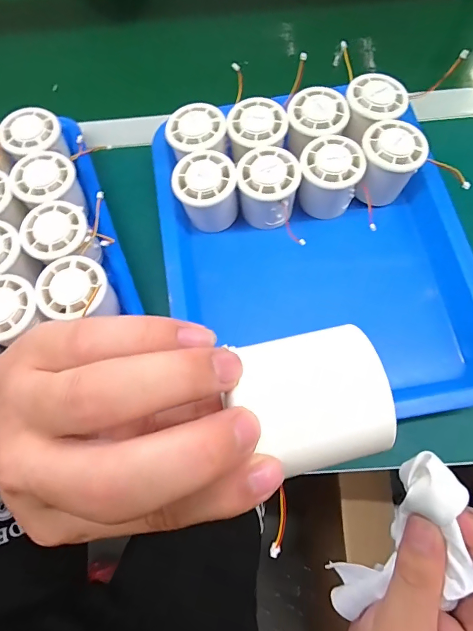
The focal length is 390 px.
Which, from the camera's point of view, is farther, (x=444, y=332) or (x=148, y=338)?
(x=444, y=332)

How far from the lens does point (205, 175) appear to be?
0.35 meters

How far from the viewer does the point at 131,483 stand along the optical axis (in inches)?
3.95

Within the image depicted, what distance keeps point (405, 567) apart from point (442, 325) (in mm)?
215

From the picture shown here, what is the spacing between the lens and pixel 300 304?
1.292 feet

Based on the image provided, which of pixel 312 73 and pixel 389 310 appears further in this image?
pixel 312 73

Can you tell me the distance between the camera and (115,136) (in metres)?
0.45

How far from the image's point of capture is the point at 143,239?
0.42 m

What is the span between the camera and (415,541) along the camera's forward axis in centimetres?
19.4

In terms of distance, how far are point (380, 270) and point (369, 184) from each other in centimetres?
8.0

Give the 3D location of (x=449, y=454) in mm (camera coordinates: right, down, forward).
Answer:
(174, 113, 322)

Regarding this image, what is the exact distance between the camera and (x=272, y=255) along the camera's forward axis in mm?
400

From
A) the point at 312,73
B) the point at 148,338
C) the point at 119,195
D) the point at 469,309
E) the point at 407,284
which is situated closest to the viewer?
the point at 148,338

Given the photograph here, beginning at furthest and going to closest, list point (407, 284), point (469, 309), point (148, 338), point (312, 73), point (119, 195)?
point (312, 73) → point (119, 195) → point (407, 284) → point (469, 309) → point (148, 338)

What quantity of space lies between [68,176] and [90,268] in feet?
0.32

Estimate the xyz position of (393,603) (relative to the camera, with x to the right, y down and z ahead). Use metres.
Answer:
(0.077, 0.142, 0.194)

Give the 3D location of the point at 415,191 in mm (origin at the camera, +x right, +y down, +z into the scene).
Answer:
(167, -116, 369)

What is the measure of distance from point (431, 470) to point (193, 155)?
1.012 ft

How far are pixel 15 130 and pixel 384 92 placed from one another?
353mm

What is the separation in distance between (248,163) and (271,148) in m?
0.03

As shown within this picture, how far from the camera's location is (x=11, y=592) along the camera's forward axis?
449 millimetres

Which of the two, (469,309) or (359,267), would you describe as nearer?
(469,309)

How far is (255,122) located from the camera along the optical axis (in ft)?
1.22
